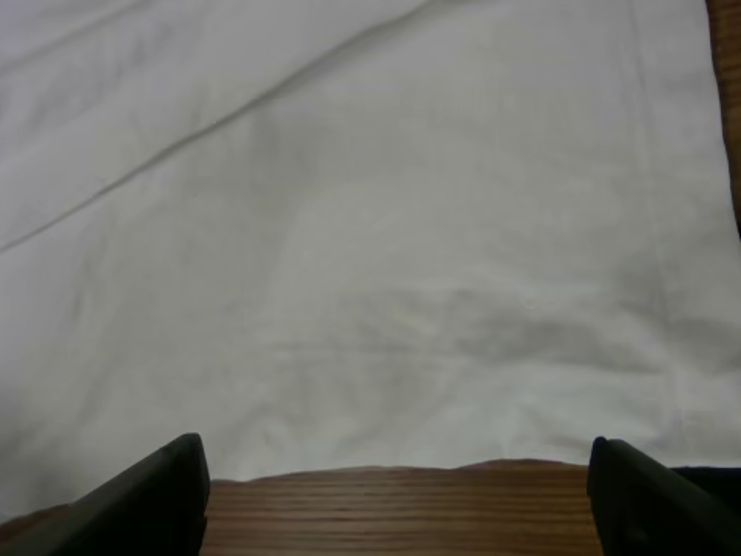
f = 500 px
Depth-wise, along the approach, the cloth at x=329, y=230 lies in front of the fingers by 13 centimetres.
Aligning the TCP with the cloth requires a shift to the left.
